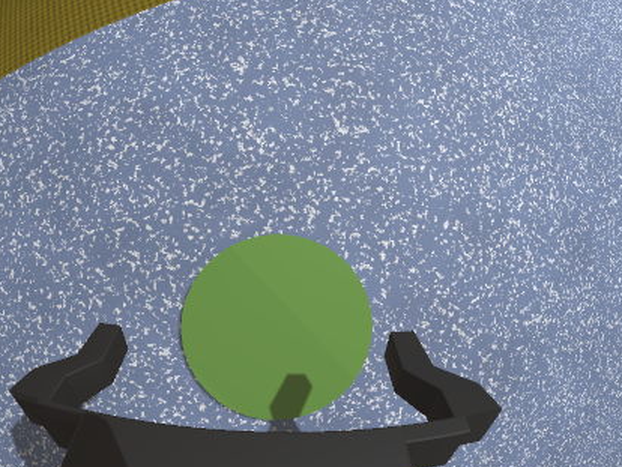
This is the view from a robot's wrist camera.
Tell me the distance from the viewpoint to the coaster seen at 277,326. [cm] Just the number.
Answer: 18.2
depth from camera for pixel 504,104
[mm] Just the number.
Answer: 226
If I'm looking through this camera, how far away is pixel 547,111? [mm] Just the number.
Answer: 235
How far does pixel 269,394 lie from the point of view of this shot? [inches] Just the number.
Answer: 7.0
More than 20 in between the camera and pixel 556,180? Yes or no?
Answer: No
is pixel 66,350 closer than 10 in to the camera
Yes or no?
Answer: Yes
